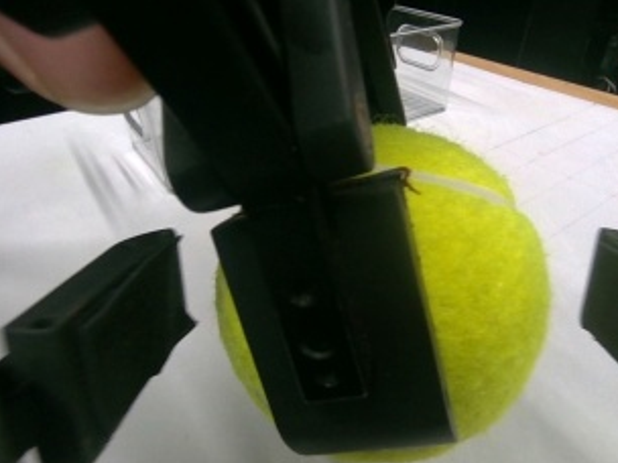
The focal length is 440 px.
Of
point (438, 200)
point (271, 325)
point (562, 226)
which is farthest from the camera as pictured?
point (562, 226)

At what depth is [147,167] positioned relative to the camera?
31.5cm

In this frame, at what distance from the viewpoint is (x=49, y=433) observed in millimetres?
64

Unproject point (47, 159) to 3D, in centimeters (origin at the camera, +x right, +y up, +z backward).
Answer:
(-18.4, 5.1, -32.9)

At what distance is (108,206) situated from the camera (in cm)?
27.6

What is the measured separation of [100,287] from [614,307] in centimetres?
9.4

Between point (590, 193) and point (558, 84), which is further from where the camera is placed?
point (558, 84)

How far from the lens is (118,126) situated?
1.220 feet

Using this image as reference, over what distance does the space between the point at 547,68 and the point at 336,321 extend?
1.53 metres

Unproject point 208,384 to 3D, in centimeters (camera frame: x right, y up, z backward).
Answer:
(-3.7, -5.8, -16.9)

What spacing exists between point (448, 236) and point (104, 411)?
2.29 inches

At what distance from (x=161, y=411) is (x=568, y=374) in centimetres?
15.2

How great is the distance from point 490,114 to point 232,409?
12.95 inches

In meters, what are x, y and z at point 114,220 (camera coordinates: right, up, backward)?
(-0.110, 0.006, -0.263)

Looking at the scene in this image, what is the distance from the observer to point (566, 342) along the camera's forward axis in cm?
17.3

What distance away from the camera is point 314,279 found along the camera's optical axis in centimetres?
4.3

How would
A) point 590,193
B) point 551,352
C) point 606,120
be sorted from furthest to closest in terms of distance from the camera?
point 606,120, point 590,193, point 551,352

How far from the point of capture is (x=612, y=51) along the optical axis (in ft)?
4.99

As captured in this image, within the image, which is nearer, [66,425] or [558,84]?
[66,425]

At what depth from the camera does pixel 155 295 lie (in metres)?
0.09

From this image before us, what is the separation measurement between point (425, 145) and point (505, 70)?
1.698 ft

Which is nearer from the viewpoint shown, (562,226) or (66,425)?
(66,425)

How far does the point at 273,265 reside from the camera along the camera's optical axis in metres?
0.04
